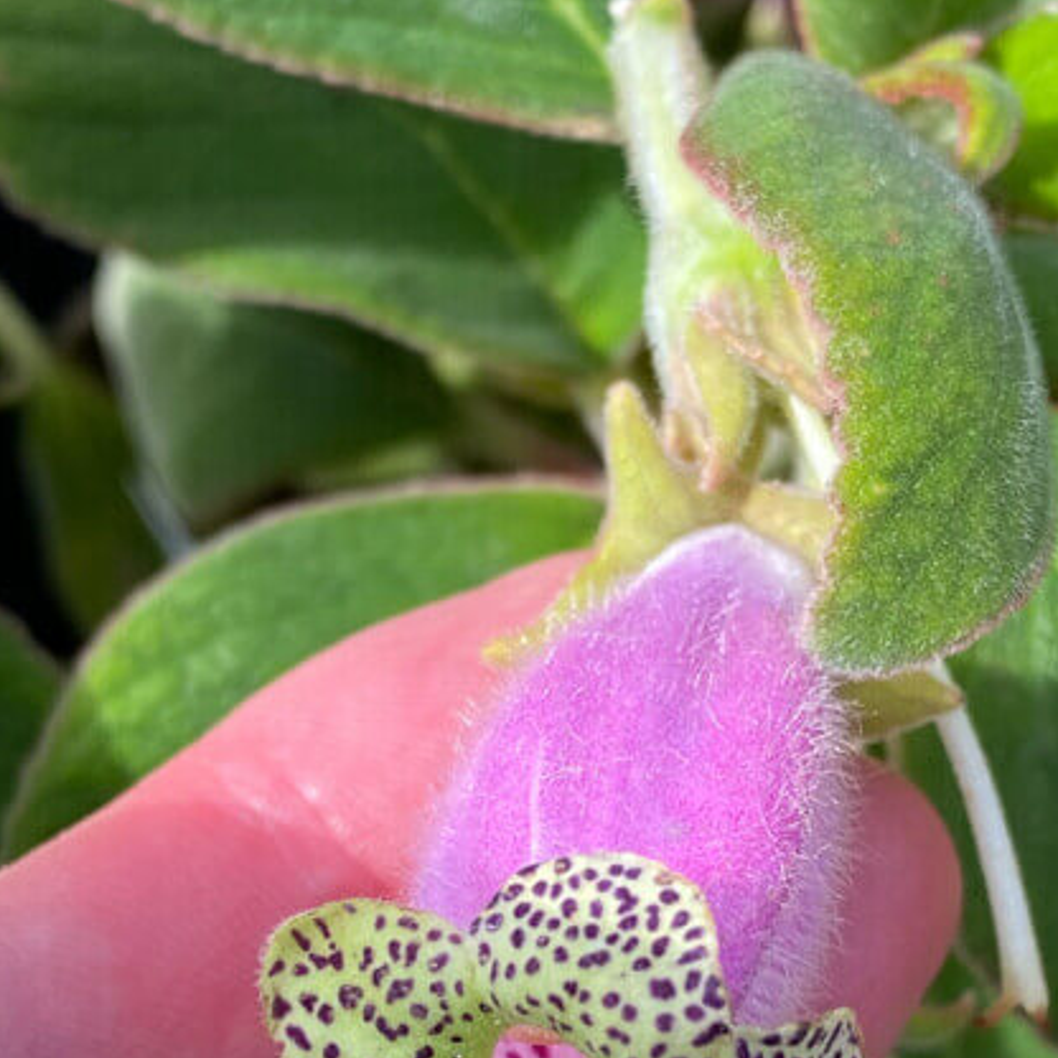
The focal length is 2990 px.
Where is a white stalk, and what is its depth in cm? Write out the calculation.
Pixel: (995, 865)
Opposite edges: (942, 662), (1036, 1018)
Apparent size = sqrt((1036 - 942)^2 + (1018 - 662)^2) = 368 px
Real size: about 1.8 cm
Depth = focal length * real size / apparent size = 2990 * 1.8 / 368 = 14.6 cm
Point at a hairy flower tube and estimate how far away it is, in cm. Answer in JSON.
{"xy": [591, 1000], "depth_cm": 12.6}
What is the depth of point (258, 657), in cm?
18.0
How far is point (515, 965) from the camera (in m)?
0.128
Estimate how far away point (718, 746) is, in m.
0.138
